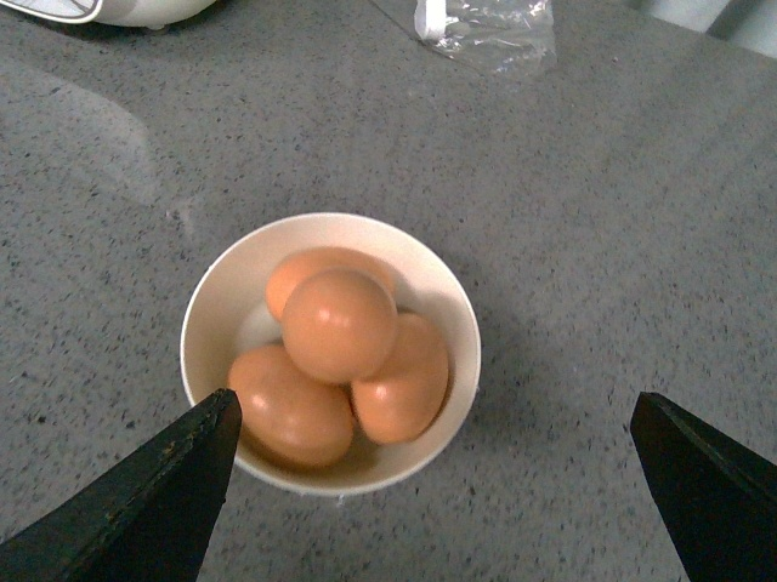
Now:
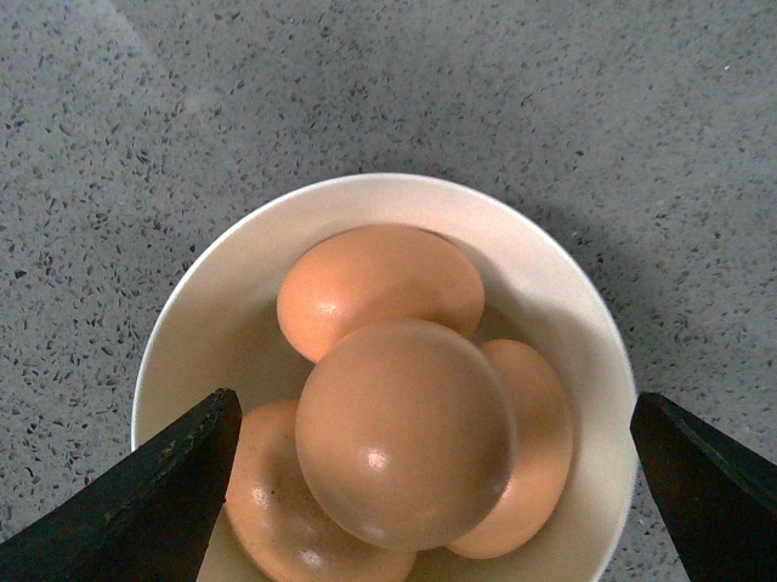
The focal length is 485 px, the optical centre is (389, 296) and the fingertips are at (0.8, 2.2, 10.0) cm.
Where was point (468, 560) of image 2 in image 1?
[384, 446]
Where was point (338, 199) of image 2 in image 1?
[303, 230]
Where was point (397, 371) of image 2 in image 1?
[334, 282]
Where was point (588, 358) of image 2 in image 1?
[455, 322]
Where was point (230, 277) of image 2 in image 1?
[234, 275]
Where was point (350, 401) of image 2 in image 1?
[309, 296]
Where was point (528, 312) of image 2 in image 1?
[423, 302]
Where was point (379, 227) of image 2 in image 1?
[329, 247]
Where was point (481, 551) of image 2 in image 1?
[391, 431]
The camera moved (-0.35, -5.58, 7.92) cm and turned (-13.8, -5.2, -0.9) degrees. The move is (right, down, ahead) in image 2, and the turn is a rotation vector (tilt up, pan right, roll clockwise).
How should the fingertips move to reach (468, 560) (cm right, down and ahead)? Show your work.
Same point in image 1: (384, 446)
Lens distortion: small
Without the rotation = (384, 446) rotated by (13.8, 5.2, 0.9) degrees = (426, 325)
Disparity in y = 325 - 560 = -235 px
Pixels from centre = 325 - 296 = 29 px
Depth = (focal length · move down - pixels from centre · move ahead) / disparity = (485 · (-5.58) - 29 · 7.92) / (-235) = (-2706.3 - 229.68) / (-235) = -2935.98 / (-235) = 12.5 cm
Right of the camera = (x - centre x) · depth / focal length = (468 - 389) · 12.5 / 485 = 2.0 cm
Down from the camera = (y - centre y) · depth / focal length = (560 - 296) · 12.5 / 485 = 6.8 cm
Offset = (right, down, depth) - fingertips = (2.0, 6.8, 12.5) - (0.8, 2.2, 10.0) = (1.2, 4.6, 2.5) cm
Is that point where the fingertips would close? no
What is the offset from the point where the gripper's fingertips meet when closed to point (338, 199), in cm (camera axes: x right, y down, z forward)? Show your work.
Same point in image 1: (303, 230)
Lens distortion: small
Without the rotation = (303, 230) rotated by (13.8, 5.2, 0.9) degrees = (346, 105)
Disparity in y = 105 - 199 = -94 px
Pixels from centre = 105 - 296 = -191 px
Depth = (focal length · move down - pixels from centre · move ahead) / disparity = (485 · (-5.58) - (-191) · 7.92) / (-94) = (-2706.3 - (-1512.72)) / (-94) = -1193.58 / (-94) = 12.7 cm
Right of the camera = (x - centre x) · depth / focal length = (338 - 389) · 12.7 / 485 = -1.3 cm
Down from the camera = (y - centre y) · depth / focal length = (199 - 296) · 12.7 / 485 = -2.5 cm
Offset = (right, down, depth) - fingertips = (-1.3, -2.5, 12.7) - (0.8, 2.2, 10.0) = (-2.1, -4.7, 2.7) cm
Is that point where the fingertips would close? no
